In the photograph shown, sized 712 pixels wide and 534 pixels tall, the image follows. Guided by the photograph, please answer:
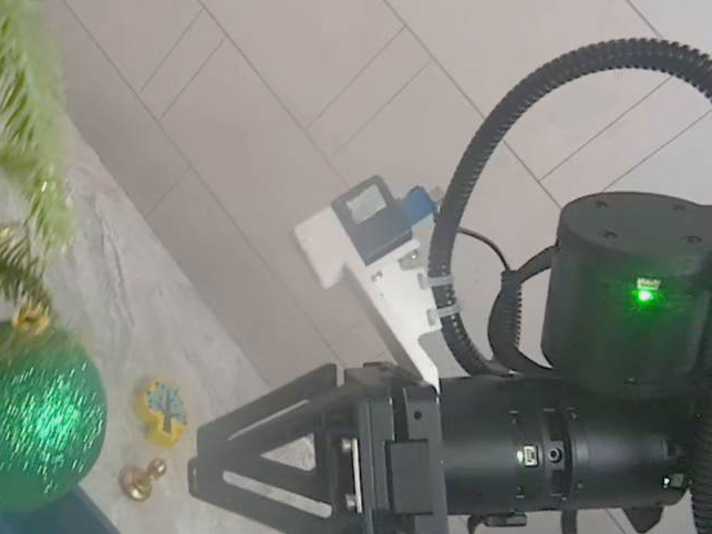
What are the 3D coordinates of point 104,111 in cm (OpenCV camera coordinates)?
(-28.5, -16.3, 78.6)

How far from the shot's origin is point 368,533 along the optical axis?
0.32 meters

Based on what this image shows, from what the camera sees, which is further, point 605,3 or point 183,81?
point 183,81

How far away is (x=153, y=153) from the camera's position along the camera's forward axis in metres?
0.78

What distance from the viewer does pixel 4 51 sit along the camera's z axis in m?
0.16

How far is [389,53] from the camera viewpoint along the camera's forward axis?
69.4 centimetres

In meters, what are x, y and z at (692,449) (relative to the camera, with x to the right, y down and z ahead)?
(0.130, 0.070, 0.346)

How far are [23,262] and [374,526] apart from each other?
17.9 cm

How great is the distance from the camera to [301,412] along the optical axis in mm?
323

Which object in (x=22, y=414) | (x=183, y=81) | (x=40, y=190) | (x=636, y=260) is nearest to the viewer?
(x=40, y=190)

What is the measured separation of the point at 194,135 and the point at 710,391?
1.832 feet

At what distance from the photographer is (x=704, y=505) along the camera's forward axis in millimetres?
344

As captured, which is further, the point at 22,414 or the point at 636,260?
the point at 636,260

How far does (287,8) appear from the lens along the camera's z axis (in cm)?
70.7

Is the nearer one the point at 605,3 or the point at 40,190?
the point at 40,190

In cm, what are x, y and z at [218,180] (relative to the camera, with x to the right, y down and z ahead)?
(-15.1, -8.5, 77.3)

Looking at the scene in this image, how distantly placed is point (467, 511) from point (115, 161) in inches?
23.27

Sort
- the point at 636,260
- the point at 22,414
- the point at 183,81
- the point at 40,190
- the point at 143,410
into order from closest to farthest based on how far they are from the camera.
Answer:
the point at 40,190
the point at 22,414
the point at 636,260
the point at 143,410
the point at 183,81

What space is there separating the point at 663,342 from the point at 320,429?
0.14 metres

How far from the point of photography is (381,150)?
721 millimetres

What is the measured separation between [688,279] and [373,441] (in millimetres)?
131

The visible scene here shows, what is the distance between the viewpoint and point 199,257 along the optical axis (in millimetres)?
804

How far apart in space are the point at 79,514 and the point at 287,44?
455mm
